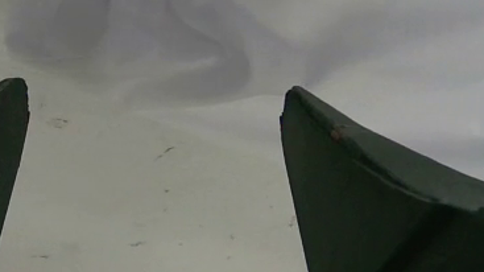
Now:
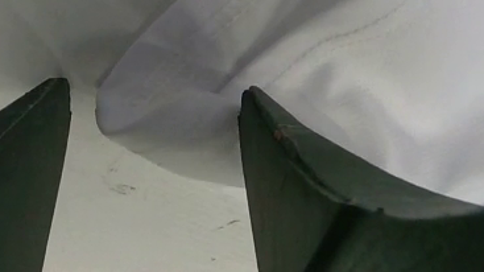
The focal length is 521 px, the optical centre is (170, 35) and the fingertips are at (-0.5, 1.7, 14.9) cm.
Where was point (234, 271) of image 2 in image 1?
[192, 203]
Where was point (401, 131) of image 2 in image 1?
[275, 36]
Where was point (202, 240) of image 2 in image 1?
[149, 172]
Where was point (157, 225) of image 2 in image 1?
[101, 158]
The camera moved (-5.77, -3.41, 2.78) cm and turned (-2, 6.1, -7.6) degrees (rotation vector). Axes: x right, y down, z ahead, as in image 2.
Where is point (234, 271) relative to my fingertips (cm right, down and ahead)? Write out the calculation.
Same point in image 1: (192, 203)
Lens distortion: small
Corrected for the turn = (192, 203) rotated by (2, -6.1, 7.6) degrees = (116, 181)
Shift in x = 116 - 234 = -118 px
Pixels from centre = 116 - 170 = -54 px
Depth = (focal length * move right - pixels from centre * move ahead) / shift = (521 * (-5.77) - (-54) * 2.78) / (-118) = (-3006.17 - (-150.12)) / (-118) = -2856.05 / (-118) = 24.2 cm
Right of the camera = (x - centre x) * depth / focal length = (234 - 170) * 24.2 / 521 = 3.0 cm
Down from the camera = (y - centre y) * depth / focal length = (271 - 35) * 24.2 / 521 = 11.0 cm
Offset = (right, down, depth) - fingertips = (3.0, 11.0, 24.2) - (-0.5, 1.7, 14.9) = (3.5, 9.3, 9.3) cm
Between the fingers? no
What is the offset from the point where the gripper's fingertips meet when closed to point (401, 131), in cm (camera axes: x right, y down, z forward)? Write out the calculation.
Same point in image 1: (275, 36)
Lens distortion: small
Corrected for the turn = (275, 36) rotated by (2, -6.1, 7.6) degrees = (219, 28)
Shift in x = 219 - 401 = -182 px
Pixels from centre = 219 - 170 = 49 px
Depth = (focal length * move right - pixels from centre * move ahead) / shift = (521 * (-5.77) - 49 * 2.78) / (-182) = (-3006.17 - 136.22) / (-182) = -3142.39 / (-182) = 17.3 cm
Right of the camera = (x - centre x) * depth / focal length = (401 - 170) * 17.3 / 521 = 7.7 cm
Down from the camera = (y - centre y) * depth / focal length = (131 - 35) * 17.3 / 521 = 3.2 cm
Offset = (right, down, depth) - fingertips = (7.7, 3.2, 17.3) - (-0.5, 1.7, 14.9) = (8.2, 1.5, 2.4) cm
Between the fingers? no
